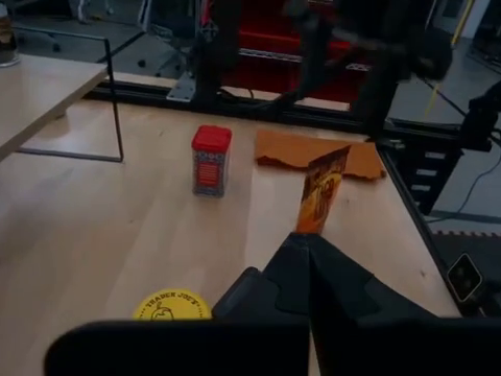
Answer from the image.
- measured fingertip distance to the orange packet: 0.277 meters.
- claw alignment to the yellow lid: Left by 0.076 meters, then down by 0.083 meters.
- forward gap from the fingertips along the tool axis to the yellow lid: 0.078 meters.
